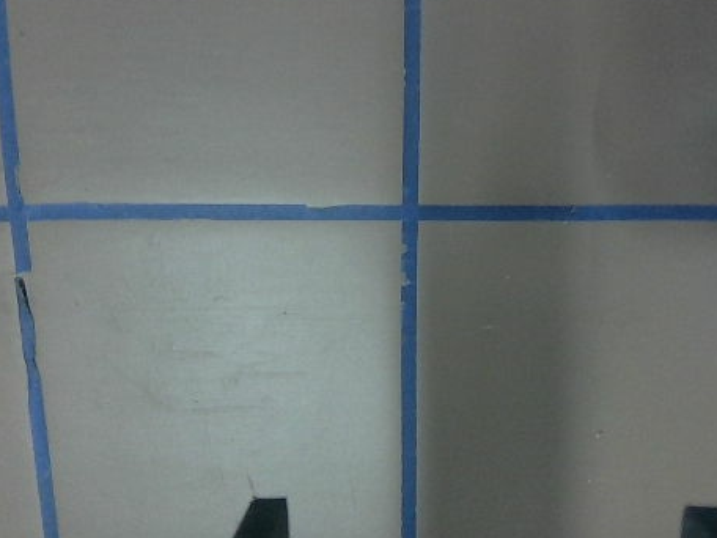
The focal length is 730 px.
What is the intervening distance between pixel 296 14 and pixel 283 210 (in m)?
0.11

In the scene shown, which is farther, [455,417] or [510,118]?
[455,417]

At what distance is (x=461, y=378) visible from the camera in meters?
0.47

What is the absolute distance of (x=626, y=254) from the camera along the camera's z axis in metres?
0.45

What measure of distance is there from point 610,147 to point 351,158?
0.516 ft

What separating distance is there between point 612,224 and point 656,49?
0.345ft

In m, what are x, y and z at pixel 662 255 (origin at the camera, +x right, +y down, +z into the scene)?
(0.190, -0.008, 0.446)

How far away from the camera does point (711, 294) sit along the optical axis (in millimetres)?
450

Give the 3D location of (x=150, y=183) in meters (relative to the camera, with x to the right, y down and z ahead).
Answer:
(-0.126, -0.052, 0.452)

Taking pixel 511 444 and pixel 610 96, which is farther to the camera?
pixel 511 444

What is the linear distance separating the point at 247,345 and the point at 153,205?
10.3 centimetres

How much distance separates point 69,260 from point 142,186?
6.6 centimetres

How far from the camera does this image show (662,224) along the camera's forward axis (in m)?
0.44

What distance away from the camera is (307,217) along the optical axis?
45.0 centimetres

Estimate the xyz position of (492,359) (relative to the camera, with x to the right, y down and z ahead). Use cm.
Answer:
(8.6, 5.8, 46.2)

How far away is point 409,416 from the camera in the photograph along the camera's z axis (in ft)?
1.55

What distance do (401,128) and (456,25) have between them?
0.07 meters

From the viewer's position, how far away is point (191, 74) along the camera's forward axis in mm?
440

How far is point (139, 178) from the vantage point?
452 millimetres

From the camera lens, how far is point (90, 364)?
475 mm
